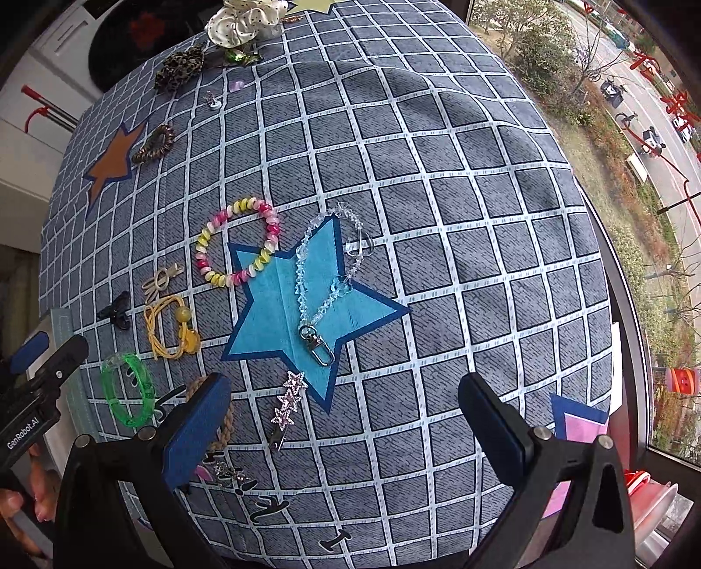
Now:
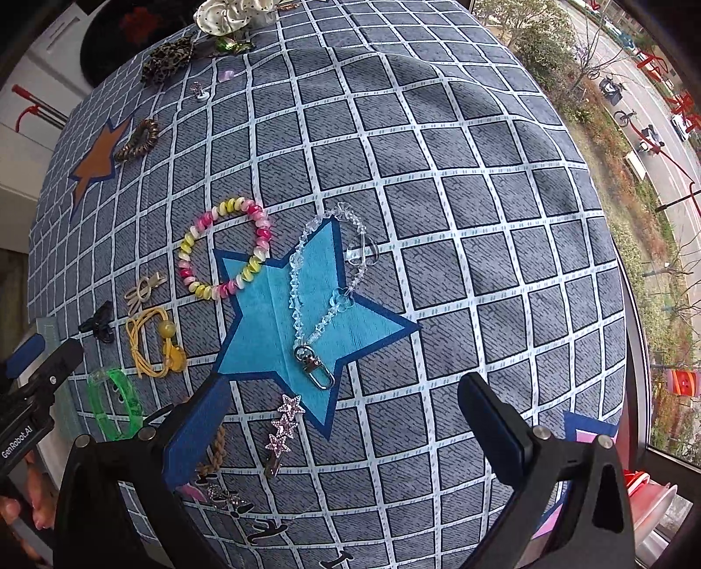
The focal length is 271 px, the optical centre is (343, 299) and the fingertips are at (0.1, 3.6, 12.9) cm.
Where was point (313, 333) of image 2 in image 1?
[316, 315]
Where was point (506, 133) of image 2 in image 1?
[491, 138]
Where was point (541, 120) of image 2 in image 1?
[525, 125]
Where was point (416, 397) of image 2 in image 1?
[408, 374]
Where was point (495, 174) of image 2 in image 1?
[479, 175]
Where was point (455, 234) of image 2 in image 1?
[441, 229]
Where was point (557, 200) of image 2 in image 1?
[539, 198]
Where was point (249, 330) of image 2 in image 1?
[259, 313]
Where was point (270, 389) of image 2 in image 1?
[276, 366]
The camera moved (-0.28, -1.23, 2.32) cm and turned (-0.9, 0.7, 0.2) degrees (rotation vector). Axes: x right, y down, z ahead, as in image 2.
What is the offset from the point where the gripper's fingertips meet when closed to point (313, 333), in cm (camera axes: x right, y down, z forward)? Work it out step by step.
In image 1: (316, 315)
Lens distortion: small
Corrected for the turn = (316, 315) rotated by (0.9, -0.7, -0.2) degrees = (313, 311)
Parallax in y = 311 - 333 = -22 px
Pixels from centre = 311 - 299 = 12 px
Depth = (focal length * move down - pixels from centre * move ahead) / parallax = (271 * (-1.23) - 12 * 2.32) / (-22) = (-333.33 - 27.84) / (-22) = -361.17 / (-22) = 16.4 cm
Right of the camera = (x - centre x) * depth / focal length = (313 - 343) * 16.4 / 271 = -1.8 cm
Down from the camera = (y - centre y) * depth / focal length = (333 - 299) * 16.4 / 271 = 2.1 cm
From the fingertips = (right, down, depth) - fingertips = (-1.8, 2.1, 16.4) - (0.1, 3.6, 12.9) = (-1.9, -1.5, 3.5) cm
Between the fingers? no
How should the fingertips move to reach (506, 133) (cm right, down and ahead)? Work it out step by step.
In image 1: (491, 138)
Lens distortion: too large to triangulate
Estimated depth ≈ 15.2 cm
Right of the camera ≈ 12.7 cm
Down from the camera ≈ -12.9 cm
From the fingertips = (right, down, depth) - fingertips = (12.7, -12.9, 15.2) - (0.1, 3.6, 12.9) = (12.6, -16.5, 2.3) cm
Between the fingers? no
